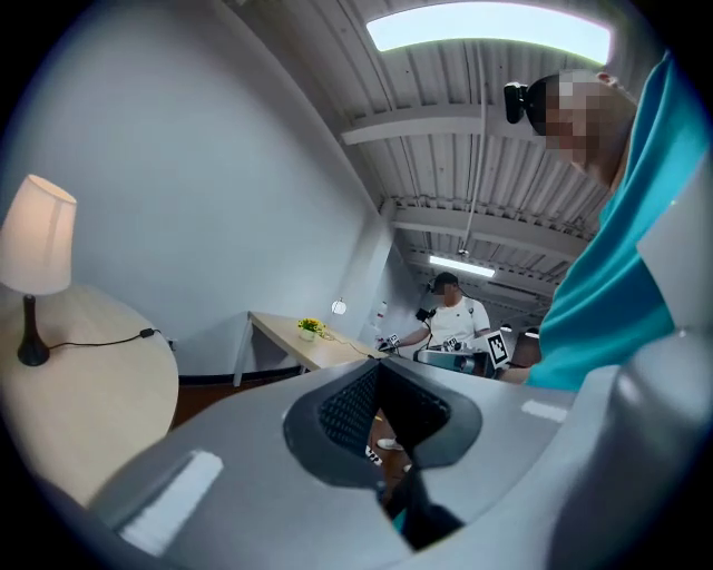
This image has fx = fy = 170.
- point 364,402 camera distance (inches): 3
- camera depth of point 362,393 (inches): 3
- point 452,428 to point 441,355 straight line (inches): 9
